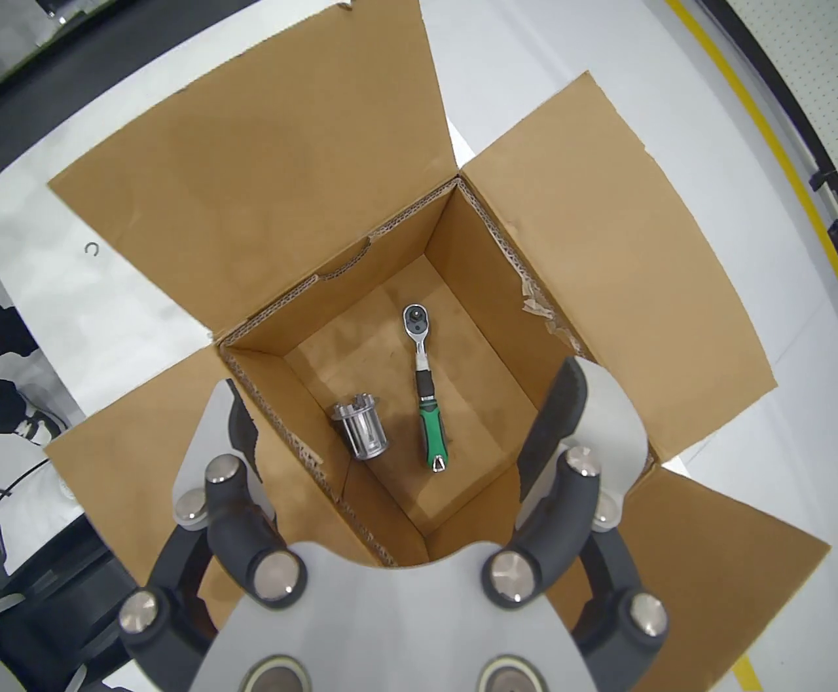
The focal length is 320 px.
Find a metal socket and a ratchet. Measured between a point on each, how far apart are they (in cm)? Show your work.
Metal socket: at (363, 433), depth ≈ 34.5 cm
Ratchet: at (424, 386), depth ≈ 38.0 cm
Difference in the image plane ≈ 8.1 cm
Depth difference = 38.0 - 34.5 = 3.5 cm
Straight-line distance = √(difference in the image plane² + depth difference²) = √(8.1² + 3.5²) = 8.8 cm
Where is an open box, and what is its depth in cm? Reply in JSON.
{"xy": [261, 183], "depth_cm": 19.0}
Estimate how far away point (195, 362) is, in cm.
21.8
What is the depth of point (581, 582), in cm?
23.1
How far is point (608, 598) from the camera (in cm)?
6.7
